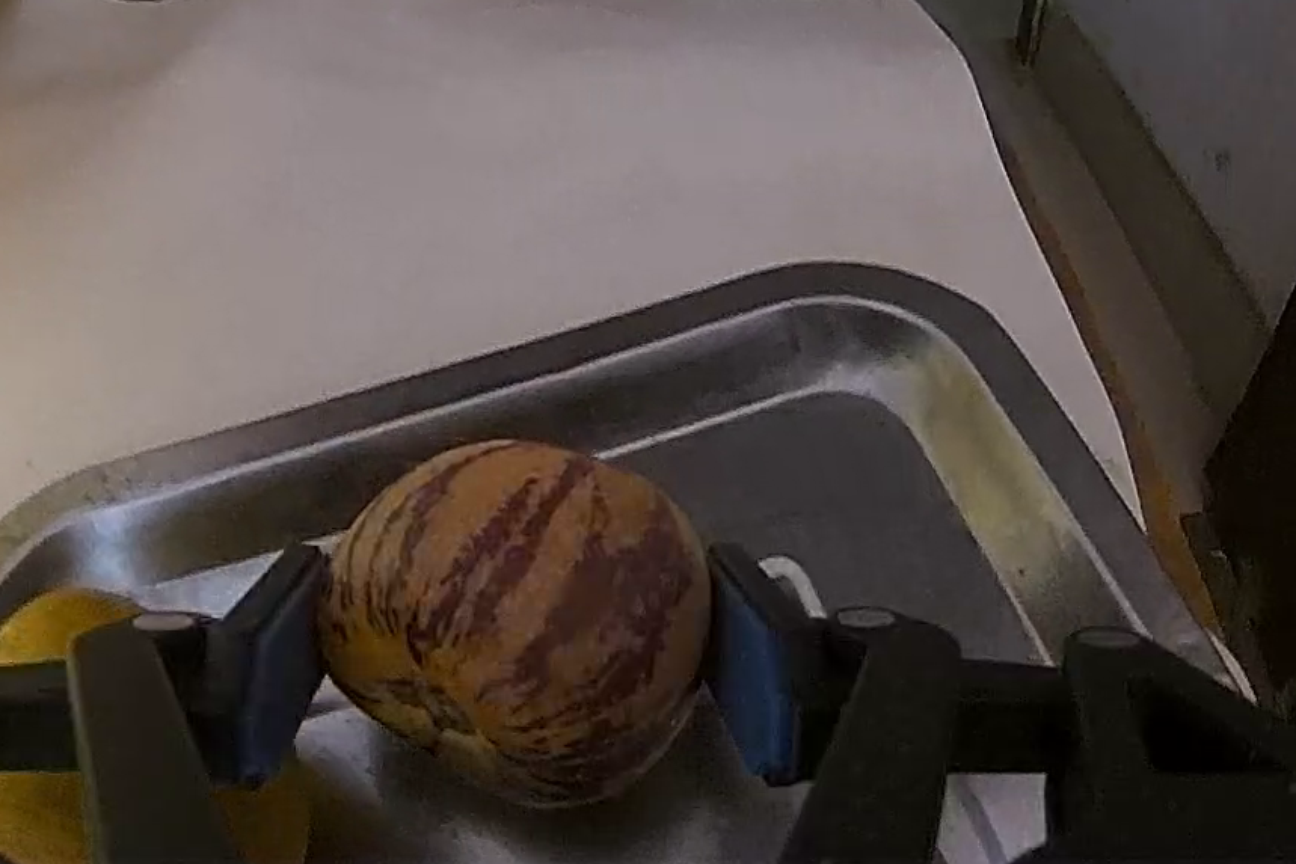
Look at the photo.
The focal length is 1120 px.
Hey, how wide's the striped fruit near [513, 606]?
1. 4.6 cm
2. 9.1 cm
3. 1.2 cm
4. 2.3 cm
1
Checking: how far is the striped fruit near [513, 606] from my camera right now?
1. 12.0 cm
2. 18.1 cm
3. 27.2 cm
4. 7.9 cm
1
